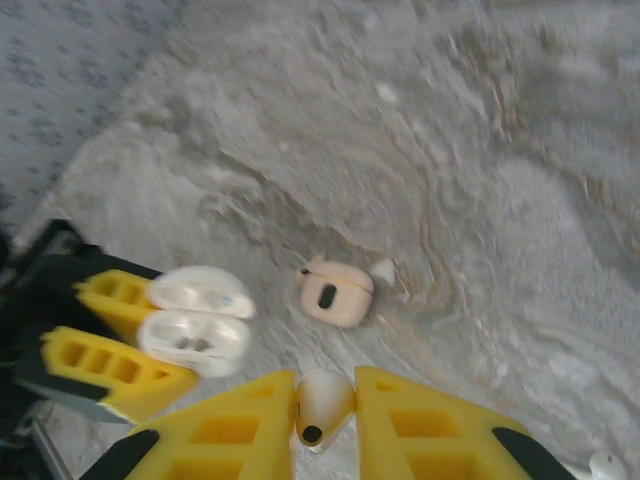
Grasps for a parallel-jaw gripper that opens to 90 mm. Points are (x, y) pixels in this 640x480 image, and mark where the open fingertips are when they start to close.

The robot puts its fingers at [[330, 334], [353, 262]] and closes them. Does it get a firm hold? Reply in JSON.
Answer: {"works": true}

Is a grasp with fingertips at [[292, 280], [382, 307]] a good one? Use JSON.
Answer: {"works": true}

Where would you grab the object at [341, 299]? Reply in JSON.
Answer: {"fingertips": [[316, 334], [347, 255]]}

